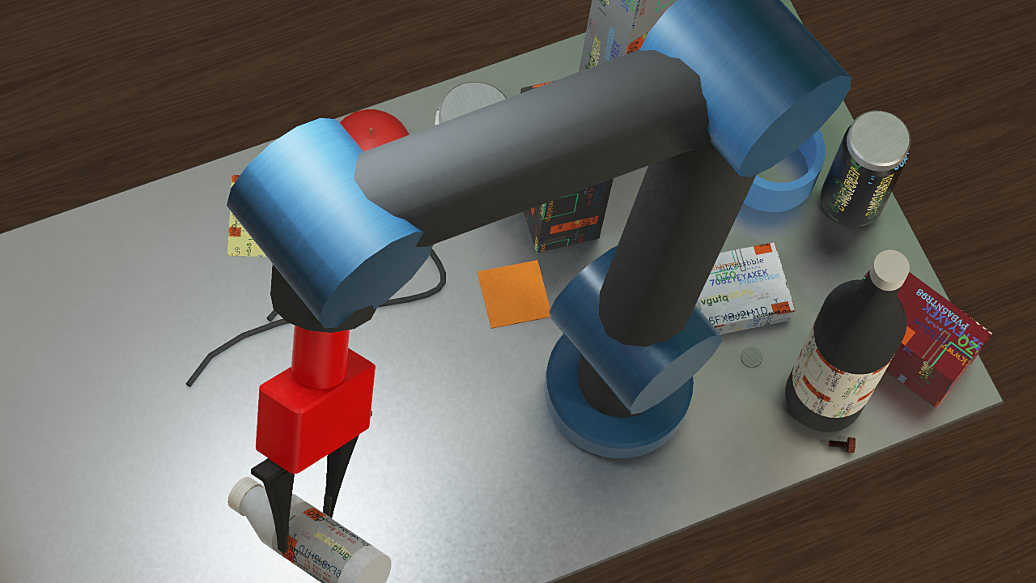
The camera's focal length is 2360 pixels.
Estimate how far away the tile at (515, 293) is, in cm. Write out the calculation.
True span ≈ 5.8 cm
Edge pixels: (484, 300), (544, 288)
Span in the image = sqrt((544 - 484)^2 + (300 - 288)^2) = 61 px
Depth = focal length * true span / span in the image = 2360 * 5.8 / 61 = 224.4 cm
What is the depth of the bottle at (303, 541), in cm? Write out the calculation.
True span ≈ 4.7 cm
Edge pixels: (290, 562), (323, 513)
Span in the image = sqrt((323 - 290)^2 + (562 - 513)^2) = 59 px
Depth = focal length * true span / span in the image = 2360 * 4.7 / 59 = 188.0 cm
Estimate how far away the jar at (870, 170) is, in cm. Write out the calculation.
True span ≈ 6.1 cm
Edge pixels: (836, 154), (895, 183)
Span in the image = sqrt((895 - 836)^2 + (183 - 154)^2) = 66 px
Depth = focal length * true span / span in the image = 2360 * 6.1 / 66 = 218.1 cm
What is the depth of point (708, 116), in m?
1.676
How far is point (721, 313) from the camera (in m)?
2.238
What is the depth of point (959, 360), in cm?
218.6
